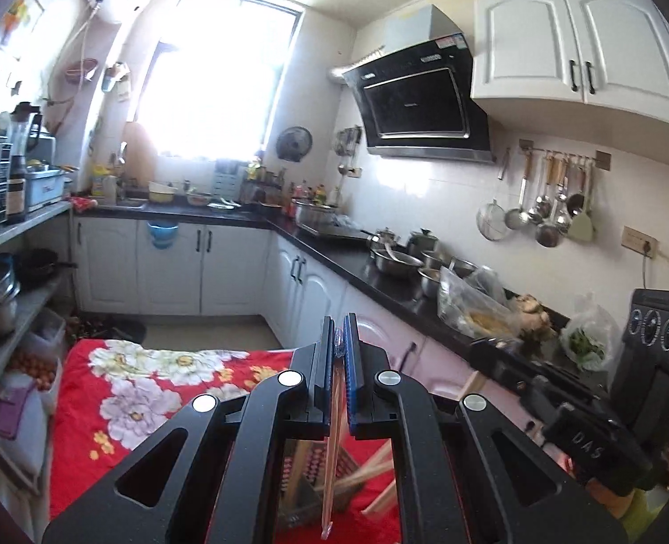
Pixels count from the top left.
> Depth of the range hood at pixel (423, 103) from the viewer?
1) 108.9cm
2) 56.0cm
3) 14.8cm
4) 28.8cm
1
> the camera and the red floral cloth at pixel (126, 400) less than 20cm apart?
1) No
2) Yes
1
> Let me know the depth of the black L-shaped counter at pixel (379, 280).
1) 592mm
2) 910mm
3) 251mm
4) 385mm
2
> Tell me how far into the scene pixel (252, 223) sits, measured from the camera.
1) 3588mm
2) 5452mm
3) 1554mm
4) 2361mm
3
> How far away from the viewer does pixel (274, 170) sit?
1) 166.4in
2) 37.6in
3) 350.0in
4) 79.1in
4
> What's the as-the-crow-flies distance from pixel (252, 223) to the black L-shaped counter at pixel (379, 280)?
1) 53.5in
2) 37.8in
2
